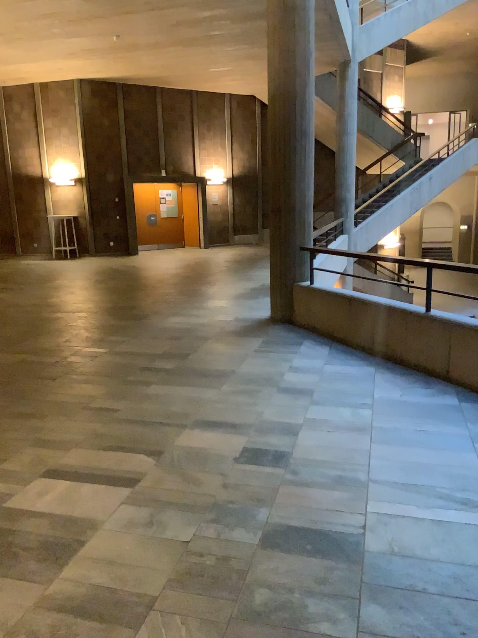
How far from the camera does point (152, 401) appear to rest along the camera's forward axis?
4070 mm

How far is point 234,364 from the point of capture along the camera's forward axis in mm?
4926

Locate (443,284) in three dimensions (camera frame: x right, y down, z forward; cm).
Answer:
(177, -24, 456)

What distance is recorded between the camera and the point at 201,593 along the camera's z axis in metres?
2.06

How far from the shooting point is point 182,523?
251 cm

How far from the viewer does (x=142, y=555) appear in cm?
228

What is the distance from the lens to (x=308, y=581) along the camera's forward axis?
2109mm

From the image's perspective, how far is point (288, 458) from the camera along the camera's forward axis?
311cm

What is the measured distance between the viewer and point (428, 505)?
2.58 meters

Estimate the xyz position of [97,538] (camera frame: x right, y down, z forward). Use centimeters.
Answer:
(-64, 103, 241)

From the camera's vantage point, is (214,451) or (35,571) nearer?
(35,571)

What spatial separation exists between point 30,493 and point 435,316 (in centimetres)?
330

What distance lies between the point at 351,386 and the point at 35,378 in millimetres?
2706

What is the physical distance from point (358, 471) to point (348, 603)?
0.99 metres

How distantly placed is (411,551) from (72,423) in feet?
7.81

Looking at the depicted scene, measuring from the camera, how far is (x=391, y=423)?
3.53 m

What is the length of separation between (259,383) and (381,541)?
2161mm

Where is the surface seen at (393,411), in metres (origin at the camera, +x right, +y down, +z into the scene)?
(1.10, 0.70, 3.74)

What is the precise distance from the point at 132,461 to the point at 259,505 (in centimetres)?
89
